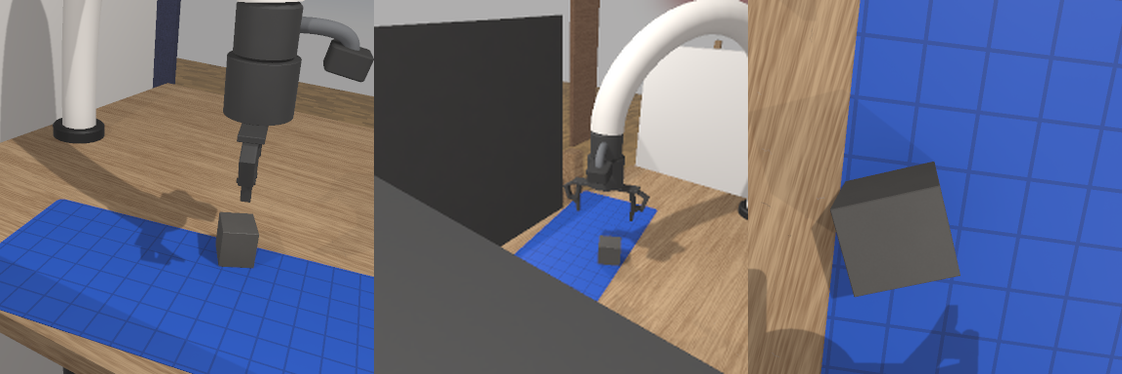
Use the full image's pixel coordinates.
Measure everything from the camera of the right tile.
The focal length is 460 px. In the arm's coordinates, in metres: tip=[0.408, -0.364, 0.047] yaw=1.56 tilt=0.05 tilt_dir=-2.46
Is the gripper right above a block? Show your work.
Block: pixel (894, 230)
Spot straight below the gripper: (930, 228)
Gap right in the picture: about -0.014 m
Gap up in the picture: about -0.001 m
Picture right, in the arm's axes = (cos(yaw), sin(yaw)) = (cos(1.56), sin(1.56)) = (0.011, 1.000)
Picture up, in the arm's axes = (-sin(yaw), cos(yaw)) = (-1.000, 0.011)
Move = gap right * picture right + gap up * picture up = -0.014 * (0.011, 1.000) + (-0.001) * (-1.000, 0.011) = (0.001, -0.014) m
New position = tip + move = (0.408, -0.364) + (0.001, -0.014) = (0.409, -0.378) m
Length of the move = sqrt(0.001^2 + (-0.014)^2) = 0.014 m
Lined up (within 0.02 m)? 0.014 < 0.02, so yes
